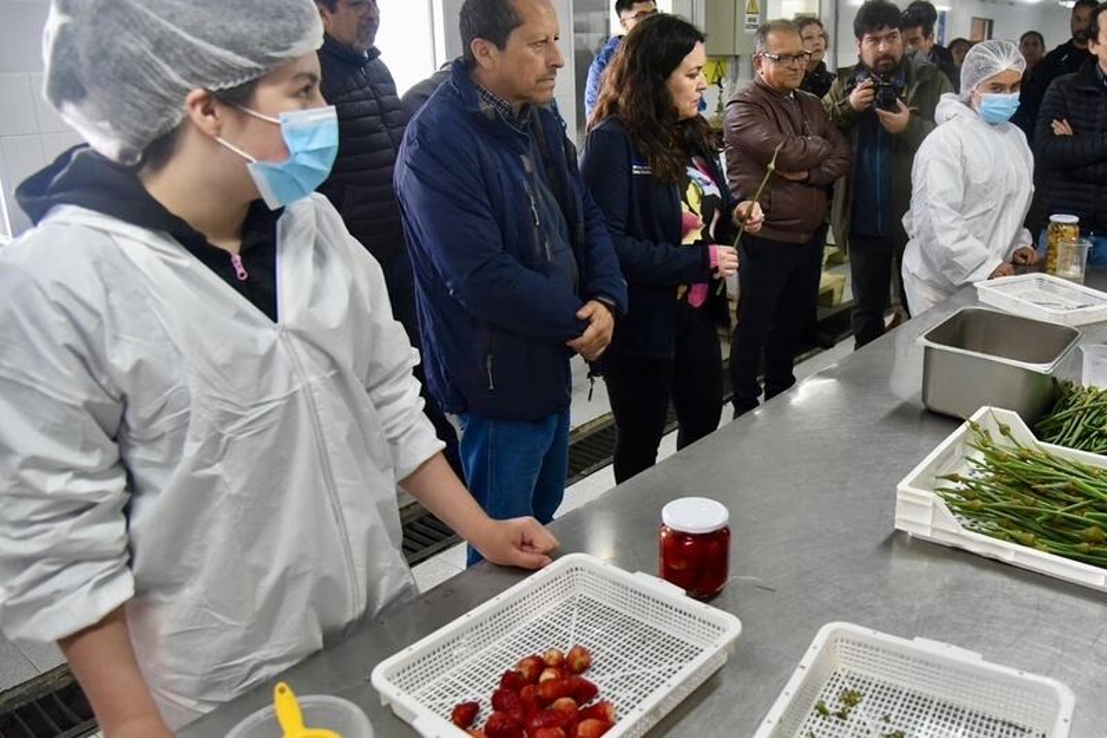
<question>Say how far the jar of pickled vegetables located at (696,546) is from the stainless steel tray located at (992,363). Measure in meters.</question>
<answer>0.74 m</answer>
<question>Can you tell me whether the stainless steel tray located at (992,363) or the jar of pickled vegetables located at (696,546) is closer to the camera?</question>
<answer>the jar of pickled vegetables</answer>
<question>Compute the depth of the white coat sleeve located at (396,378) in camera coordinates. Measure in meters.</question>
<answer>1.72 m</answer>
